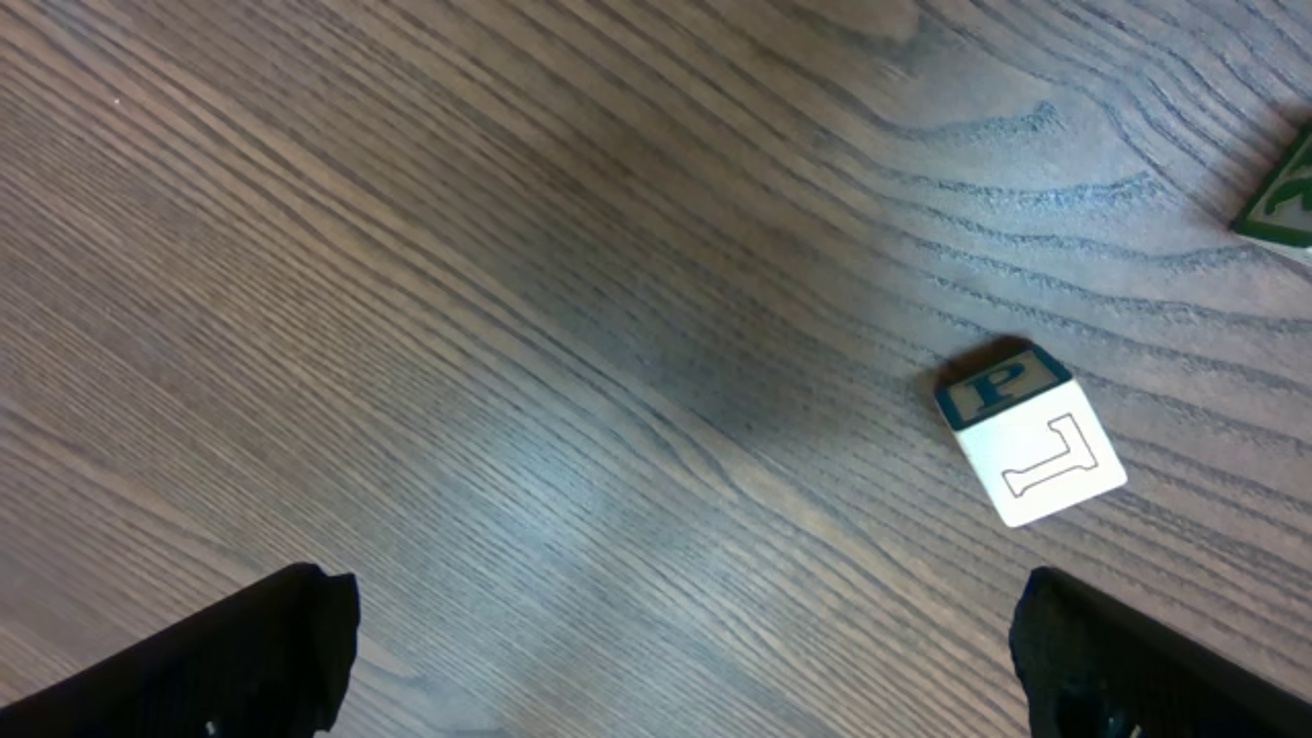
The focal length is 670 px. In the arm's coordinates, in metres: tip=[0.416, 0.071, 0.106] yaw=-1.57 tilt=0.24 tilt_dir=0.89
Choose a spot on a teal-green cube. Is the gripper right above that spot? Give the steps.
Teal-green cube: pixel (1274, 222)
Spot straight below the gripper: (723, 373)
Gap right in the image: about 0.122 m
Gap up in the image: about 0.049 m
Image right, in the arm's axes = (cos(yaw), sin(yaw)) = (cos(-1.57), sin(-1.57)) = (0.001, -1.000)
Image up, in the arm's axes = (-sin(yaw), cos(yaw)) = (1.000, 0.001)
Move = gap right * image right + gap up * image up = 0.122 * (0.001, -1.000) + 0.049 * (1.000, 0.001) = (0.049, -0.122) m
New position = tip + move = (0.416, 0.071) + (0.049, -0.122) = (0.465, -0.051) m
Distance to move = sqrt(0.049^2 + (-0.122)^2) = 0.131 m
Lined up (within 0.02 m)? 0.131 >= 0.02, so no
